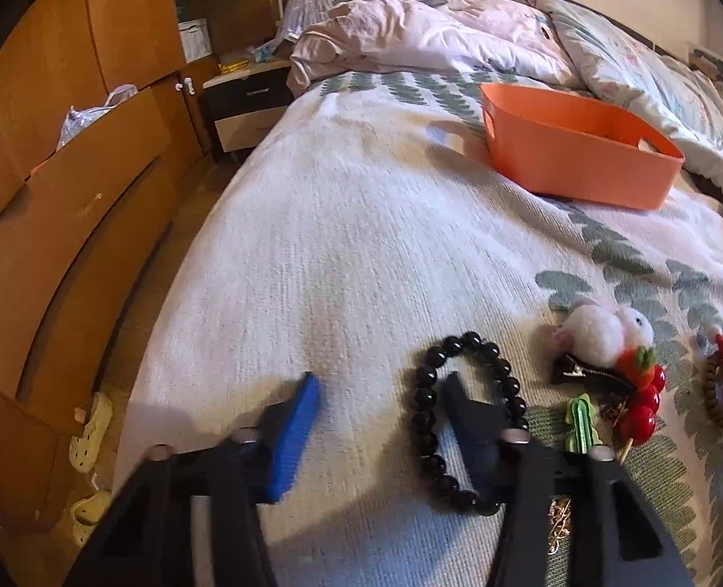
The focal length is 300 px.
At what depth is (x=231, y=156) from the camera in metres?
1.255

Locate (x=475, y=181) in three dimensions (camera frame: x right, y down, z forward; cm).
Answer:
(8.8, -8.8, 21.5)

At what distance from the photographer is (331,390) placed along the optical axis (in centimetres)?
12.0

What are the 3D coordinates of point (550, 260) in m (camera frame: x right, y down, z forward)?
(0.121, -0.022, 0.167)

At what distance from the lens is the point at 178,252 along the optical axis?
0.886 m

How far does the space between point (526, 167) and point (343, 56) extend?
0.582 m

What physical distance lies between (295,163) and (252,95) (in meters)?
1.072

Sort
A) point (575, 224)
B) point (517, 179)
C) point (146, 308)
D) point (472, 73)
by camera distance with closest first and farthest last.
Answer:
point (575, 224) → point (517, 179) → point (472, 73) → point (146, 308)

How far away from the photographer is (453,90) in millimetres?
408

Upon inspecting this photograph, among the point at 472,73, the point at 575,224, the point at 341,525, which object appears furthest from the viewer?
the point at 472,73

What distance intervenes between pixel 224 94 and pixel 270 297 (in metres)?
1.284

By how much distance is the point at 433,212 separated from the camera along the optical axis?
189 millimetres

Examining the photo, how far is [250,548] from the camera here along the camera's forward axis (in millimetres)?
37

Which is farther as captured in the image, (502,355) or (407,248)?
(407,248)

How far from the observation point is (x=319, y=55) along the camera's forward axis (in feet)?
1.807

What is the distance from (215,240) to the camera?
211 millimetres

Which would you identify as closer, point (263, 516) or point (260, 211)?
point (263, 516)

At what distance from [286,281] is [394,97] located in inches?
13.78

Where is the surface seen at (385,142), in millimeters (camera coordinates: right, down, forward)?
(21, -139, 256)

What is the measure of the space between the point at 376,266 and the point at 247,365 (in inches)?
3.27

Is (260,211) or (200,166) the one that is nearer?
(260,211)

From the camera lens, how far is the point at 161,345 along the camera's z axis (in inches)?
6.34

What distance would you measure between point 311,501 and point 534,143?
0.824ft
